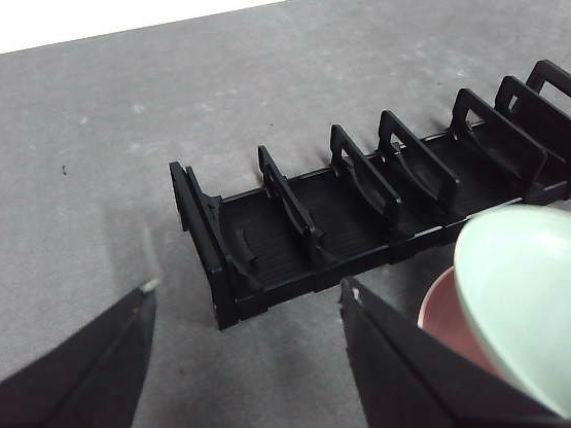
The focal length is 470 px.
I'm trying to figure out the layout here. Is the green plate at 520,293 on the left or the right of the black rack at 366,192 in the photo?
Answer:
Right
To get to the green plate at 520,293, what vertical direction in the photo does the black rack at 366,192 need to move in?
Answer:
Down
Would the fingertips undershoot the level of the black rack at 366,192 were the gripper moved 600 millimeters forward along its axis?
Answer:
Nope
